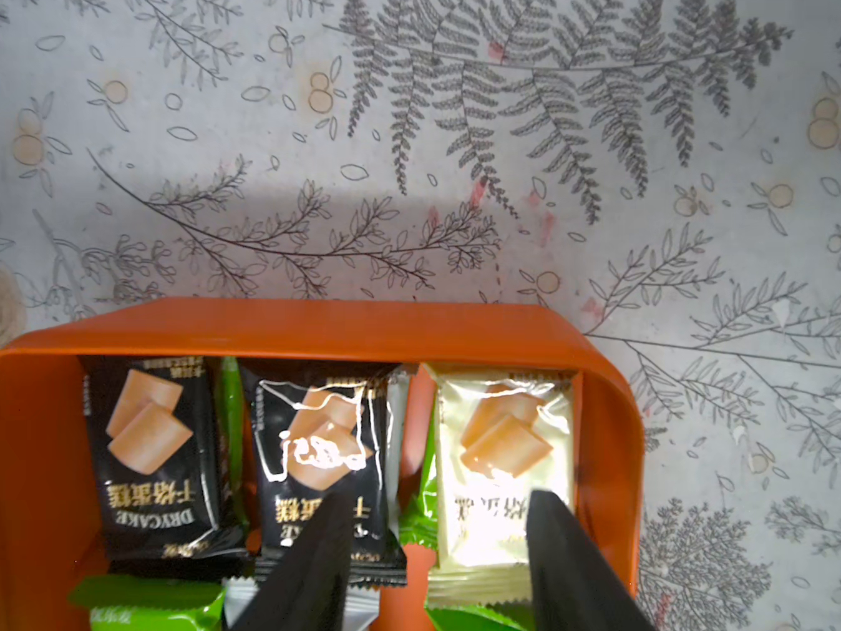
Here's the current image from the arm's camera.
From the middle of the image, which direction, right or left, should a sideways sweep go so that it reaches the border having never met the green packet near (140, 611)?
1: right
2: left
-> 1
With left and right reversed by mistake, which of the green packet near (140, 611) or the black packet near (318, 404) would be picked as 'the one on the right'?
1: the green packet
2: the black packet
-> 1
